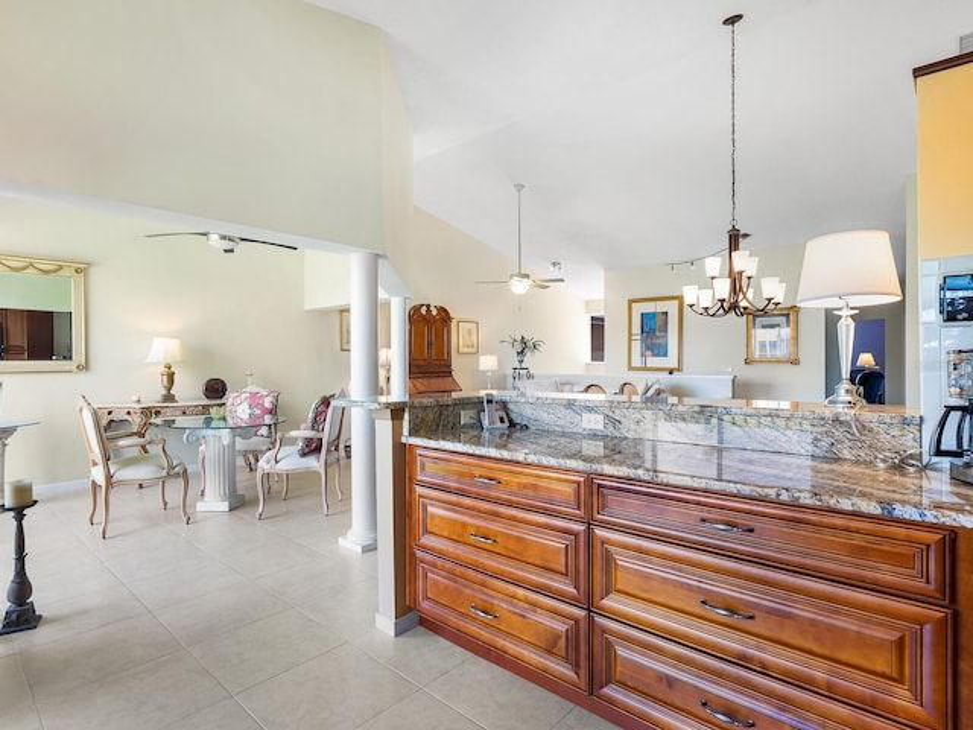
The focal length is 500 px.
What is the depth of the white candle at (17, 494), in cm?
249.2
